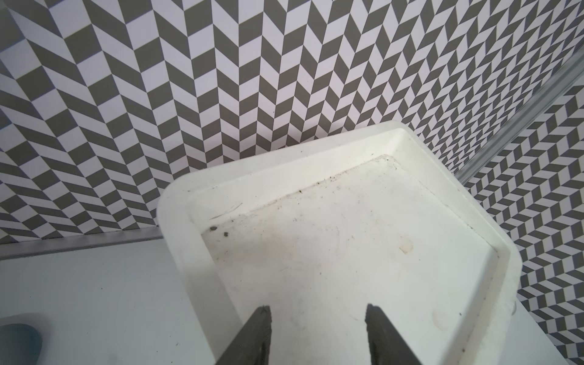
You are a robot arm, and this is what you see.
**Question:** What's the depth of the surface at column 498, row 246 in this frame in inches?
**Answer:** about 8.3 in

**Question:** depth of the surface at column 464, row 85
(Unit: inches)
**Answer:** about 15.4 in

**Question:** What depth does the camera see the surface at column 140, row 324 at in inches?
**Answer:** about 11.4 in

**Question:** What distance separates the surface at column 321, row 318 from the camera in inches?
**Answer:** about 5.5 in

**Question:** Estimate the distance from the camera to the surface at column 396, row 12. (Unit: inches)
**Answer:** about 10.3 in

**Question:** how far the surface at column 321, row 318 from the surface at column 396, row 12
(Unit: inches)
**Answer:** about 13.4 in

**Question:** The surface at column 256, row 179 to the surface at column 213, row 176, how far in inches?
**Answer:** about 1.1 in

